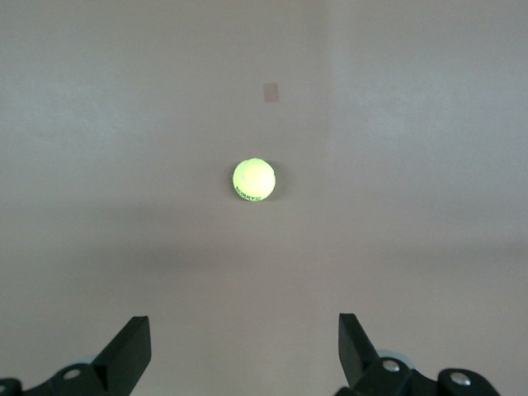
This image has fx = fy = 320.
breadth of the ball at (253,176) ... 67 millimetres
